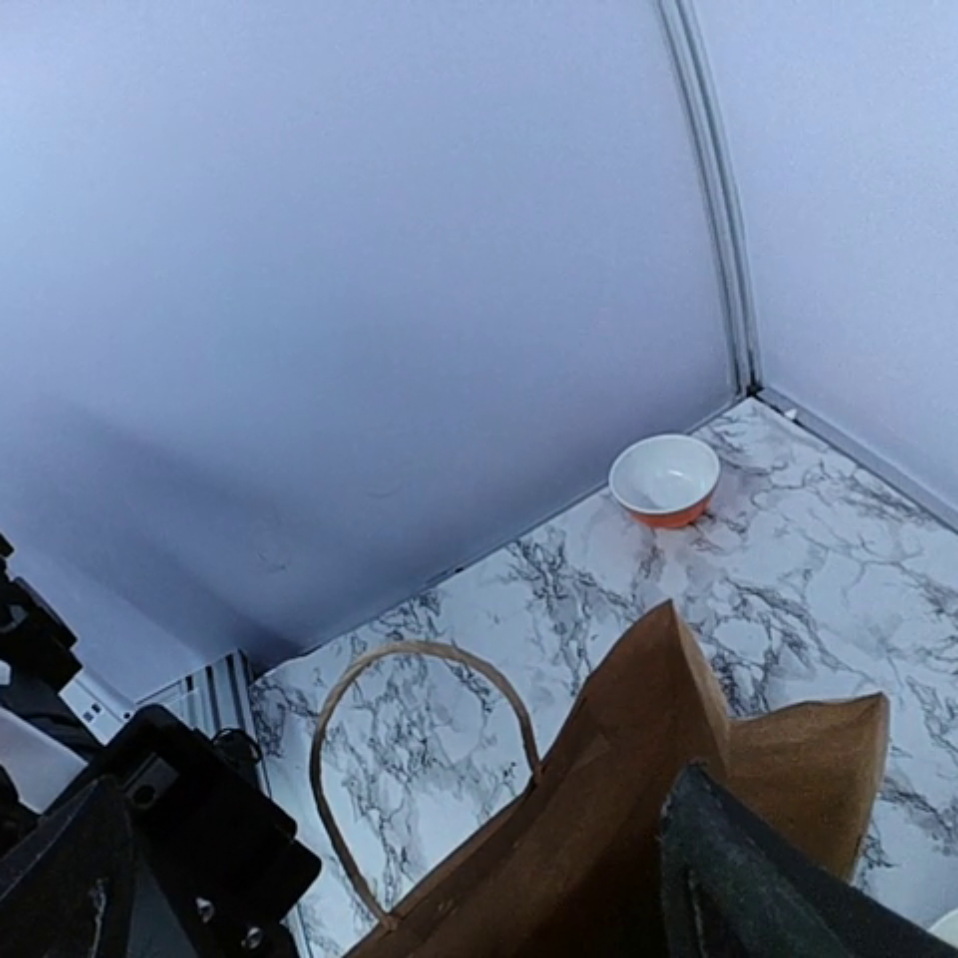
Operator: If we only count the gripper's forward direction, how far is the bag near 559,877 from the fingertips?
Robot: The fingertips would draw even with the bag near 559,877 after a forward move of 10.5 cm.
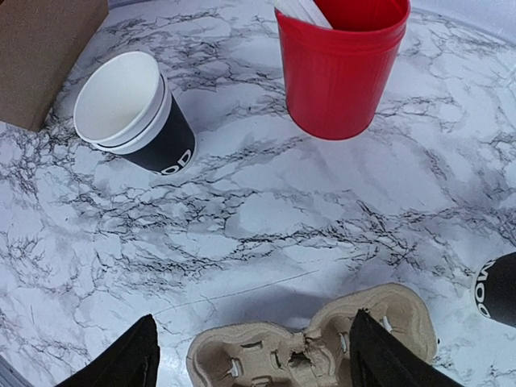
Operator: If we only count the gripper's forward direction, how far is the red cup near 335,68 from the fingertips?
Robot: The fingertips would draw even with the red cup near 335,68 after a forward move of 14.1 cm.
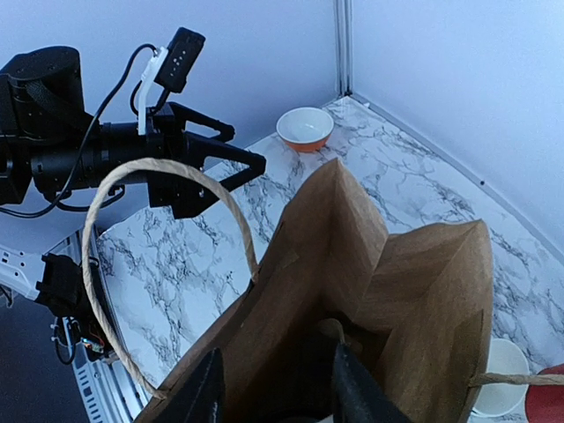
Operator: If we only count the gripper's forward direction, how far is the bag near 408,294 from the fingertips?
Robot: The fingertips would draw even with the bag near 408,294 after a forward move of 11.6 cm.
